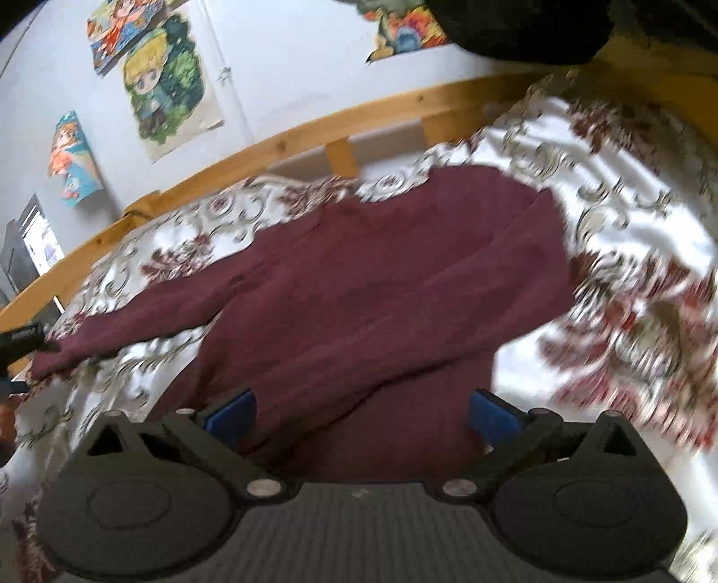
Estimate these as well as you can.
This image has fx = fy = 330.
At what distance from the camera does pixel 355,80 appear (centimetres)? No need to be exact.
about 55 cm
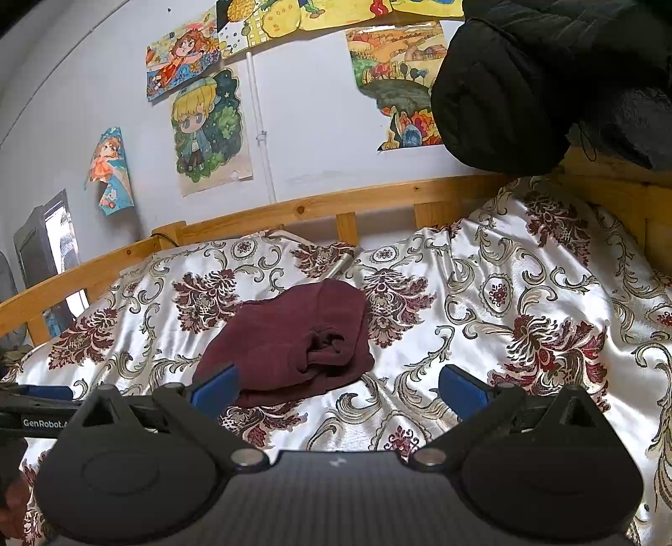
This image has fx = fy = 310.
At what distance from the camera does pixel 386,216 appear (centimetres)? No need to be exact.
about 74 cm
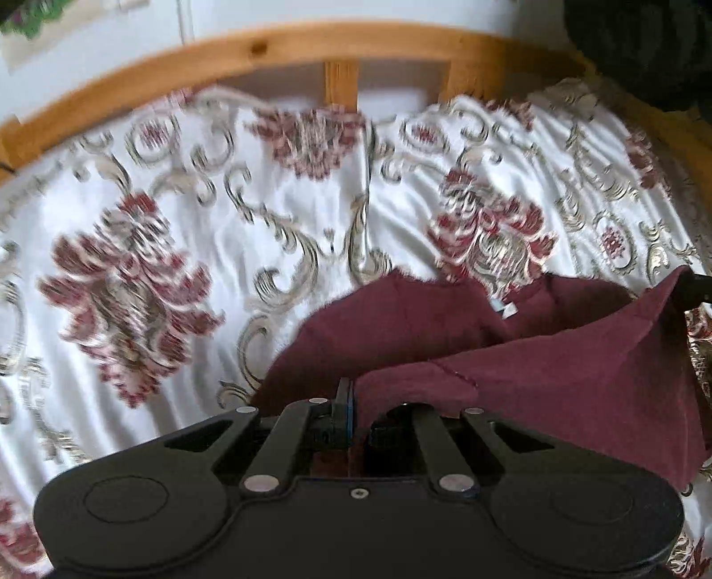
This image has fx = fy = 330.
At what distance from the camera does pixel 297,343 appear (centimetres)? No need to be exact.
about 26 cm
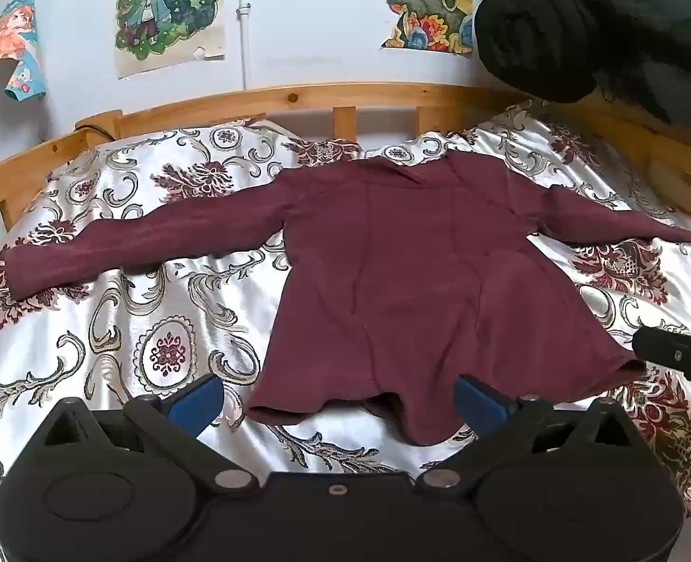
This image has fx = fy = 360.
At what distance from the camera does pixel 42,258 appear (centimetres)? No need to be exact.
about 26 cm
